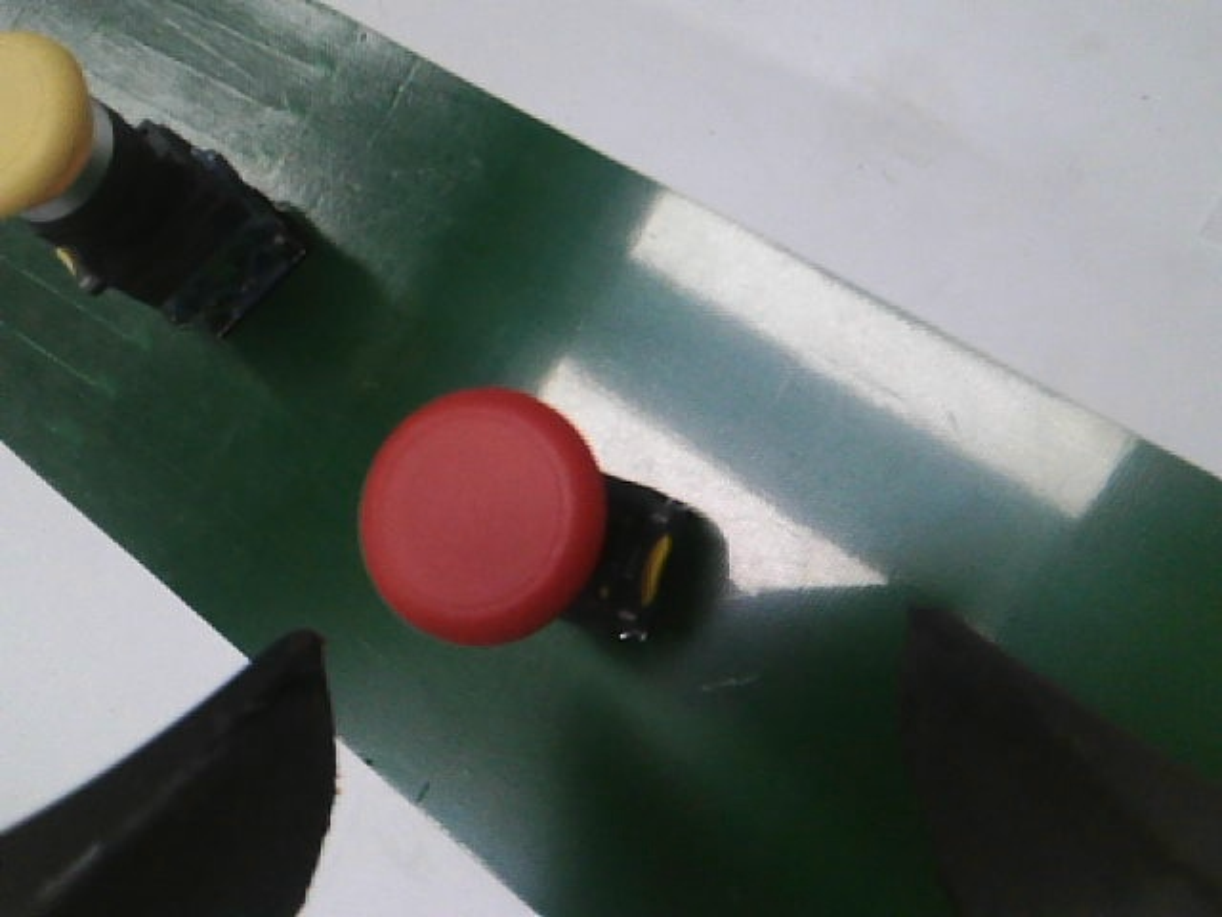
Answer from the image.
Q1. If the yellow cap near (44, 94) had been mistakenly moved to exactly where the red button near (485, 495) is, which way would it need to go back in the image, right or left?
A1. Left.

Q2. If fog creeps into the image from the top edge, which of the red button near (485, 495) or the yellow cap near (44, 94) is swallowed first?
A2. The yellow cap.

Q3. When pixel columns are numbered from the right, which object has the smaller column index, the red button near (485, 495) or the yellow cap near (44, 94)?
A3. The red button.

